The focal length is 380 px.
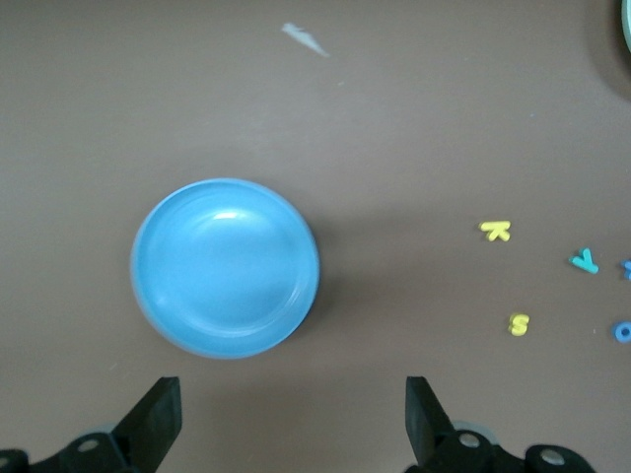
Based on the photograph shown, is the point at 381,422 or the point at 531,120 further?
the point at 381,422

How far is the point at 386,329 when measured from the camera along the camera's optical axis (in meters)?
0.455

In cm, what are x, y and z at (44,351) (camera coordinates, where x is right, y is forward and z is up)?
(-31.9, 44.1, -12.9)

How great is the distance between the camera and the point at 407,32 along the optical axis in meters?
0.401

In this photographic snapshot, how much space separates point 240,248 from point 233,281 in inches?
1.50

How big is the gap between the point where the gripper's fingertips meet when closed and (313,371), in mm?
311

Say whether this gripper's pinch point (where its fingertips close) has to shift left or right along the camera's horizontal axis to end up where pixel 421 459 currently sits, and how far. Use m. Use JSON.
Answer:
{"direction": "right", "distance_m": 0.045}

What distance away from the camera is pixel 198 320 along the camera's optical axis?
1.420 feet

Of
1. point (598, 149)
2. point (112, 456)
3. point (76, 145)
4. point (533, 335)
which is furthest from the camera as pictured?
point (533, 335)

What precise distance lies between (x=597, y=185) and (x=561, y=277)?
113 millimetres

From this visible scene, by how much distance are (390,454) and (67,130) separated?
535 millimetres

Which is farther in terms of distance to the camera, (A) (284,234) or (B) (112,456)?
(A) (284,234)

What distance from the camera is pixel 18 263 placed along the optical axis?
0.423 metres

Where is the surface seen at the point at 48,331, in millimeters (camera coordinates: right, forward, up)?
(-312, 437, -105)

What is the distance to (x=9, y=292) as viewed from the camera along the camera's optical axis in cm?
42.8

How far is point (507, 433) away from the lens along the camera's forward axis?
48.6 centimetres

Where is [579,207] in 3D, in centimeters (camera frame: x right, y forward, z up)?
(30.4, 44.1, 3.9)

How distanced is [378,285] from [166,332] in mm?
245

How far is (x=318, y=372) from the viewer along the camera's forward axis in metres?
0.460

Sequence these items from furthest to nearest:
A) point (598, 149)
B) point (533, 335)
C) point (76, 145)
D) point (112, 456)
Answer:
point (533, 335)
point (598, 149)
point (76, 145)
point (112, 456)

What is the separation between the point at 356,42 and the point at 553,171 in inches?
10.43

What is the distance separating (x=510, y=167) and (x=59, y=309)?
538 millimetres

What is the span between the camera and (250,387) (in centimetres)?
46.0

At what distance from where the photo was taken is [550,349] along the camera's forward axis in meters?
0.469

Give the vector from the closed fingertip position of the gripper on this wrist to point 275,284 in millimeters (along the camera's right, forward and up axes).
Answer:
(-38, 267, 13)

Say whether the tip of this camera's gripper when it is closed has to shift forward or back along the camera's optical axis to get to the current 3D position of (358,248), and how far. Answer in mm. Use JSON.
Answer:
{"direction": "forward", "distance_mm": 273}

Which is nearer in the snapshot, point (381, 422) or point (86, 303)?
point (86, 303)
